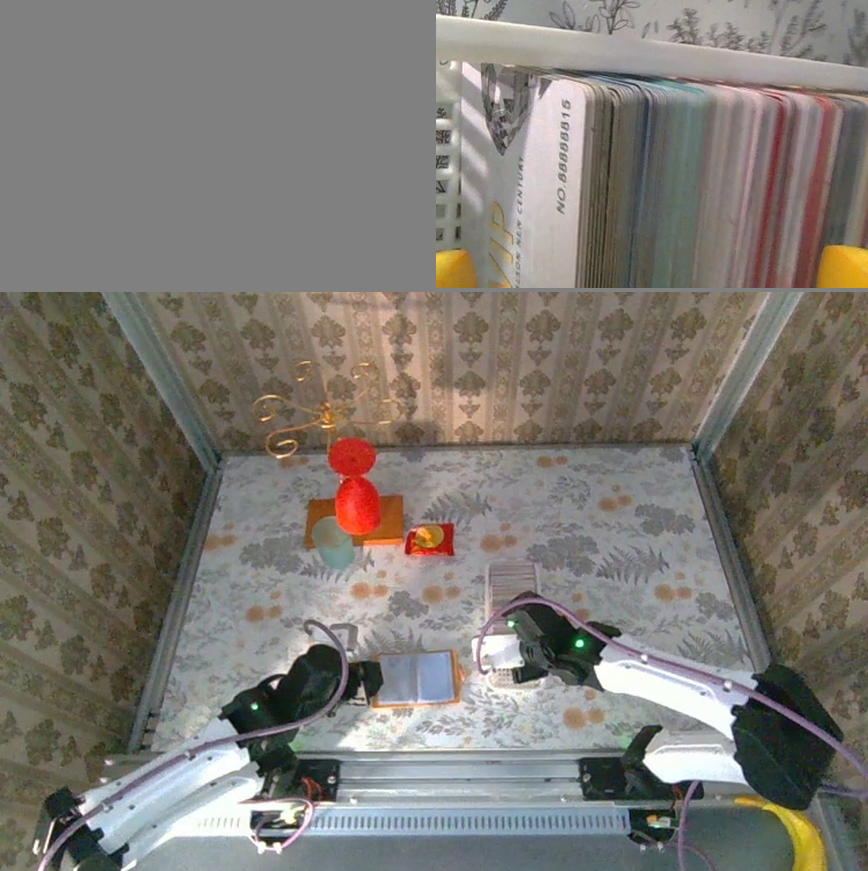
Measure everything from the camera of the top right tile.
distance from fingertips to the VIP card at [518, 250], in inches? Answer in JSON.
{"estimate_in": 1.4}
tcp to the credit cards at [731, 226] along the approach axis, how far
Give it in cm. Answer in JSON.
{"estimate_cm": 2.2}
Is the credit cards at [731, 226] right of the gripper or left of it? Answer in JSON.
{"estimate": "right"}
